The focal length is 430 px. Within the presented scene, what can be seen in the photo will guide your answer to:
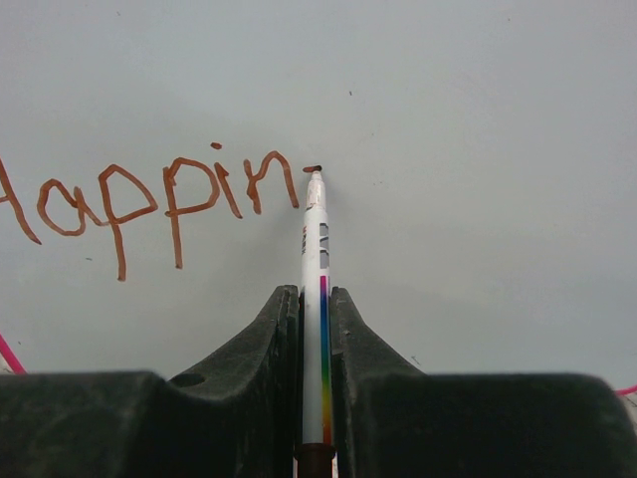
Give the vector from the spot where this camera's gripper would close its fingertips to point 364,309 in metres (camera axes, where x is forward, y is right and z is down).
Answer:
(0.099, 0.027, 0.020)

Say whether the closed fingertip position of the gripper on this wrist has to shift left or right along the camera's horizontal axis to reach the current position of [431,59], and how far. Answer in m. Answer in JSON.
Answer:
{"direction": "right", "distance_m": 0.048}

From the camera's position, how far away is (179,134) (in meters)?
0.190

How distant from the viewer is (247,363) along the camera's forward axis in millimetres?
83

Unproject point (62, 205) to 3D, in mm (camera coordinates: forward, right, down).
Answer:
(202, -118, -15)

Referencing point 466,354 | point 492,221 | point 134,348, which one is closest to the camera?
point 492,221

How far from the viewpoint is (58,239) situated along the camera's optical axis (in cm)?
21.0

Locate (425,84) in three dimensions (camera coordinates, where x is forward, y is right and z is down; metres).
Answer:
(0.185, 0.046, -0.067)

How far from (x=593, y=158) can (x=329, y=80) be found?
0.137 m

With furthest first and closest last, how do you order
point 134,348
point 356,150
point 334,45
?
point 134,348 → point 356,150 → point 334,45

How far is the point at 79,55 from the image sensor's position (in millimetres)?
171

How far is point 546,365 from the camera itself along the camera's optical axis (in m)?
0.287

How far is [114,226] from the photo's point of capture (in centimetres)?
20.9

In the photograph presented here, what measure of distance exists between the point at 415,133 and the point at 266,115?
0.222 feet

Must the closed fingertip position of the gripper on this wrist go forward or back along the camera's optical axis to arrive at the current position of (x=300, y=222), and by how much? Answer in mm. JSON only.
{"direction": "forward", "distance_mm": 67}

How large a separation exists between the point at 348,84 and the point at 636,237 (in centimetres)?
18.6

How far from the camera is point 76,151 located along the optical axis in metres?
0.190

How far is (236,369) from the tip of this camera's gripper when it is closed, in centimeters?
7.1

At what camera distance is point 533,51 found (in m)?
0.181

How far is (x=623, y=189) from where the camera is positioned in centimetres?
21.9

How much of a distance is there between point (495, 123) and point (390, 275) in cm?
9.3

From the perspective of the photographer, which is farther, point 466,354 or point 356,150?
point 466,354

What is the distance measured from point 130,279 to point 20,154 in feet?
0.246

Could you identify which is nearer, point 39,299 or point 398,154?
point 398,154

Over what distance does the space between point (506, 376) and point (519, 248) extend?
222 mm

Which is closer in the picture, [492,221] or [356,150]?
[356,150]

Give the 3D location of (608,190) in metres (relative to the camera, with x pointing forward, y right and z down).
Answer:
(0.219, 0.152, -0.025)
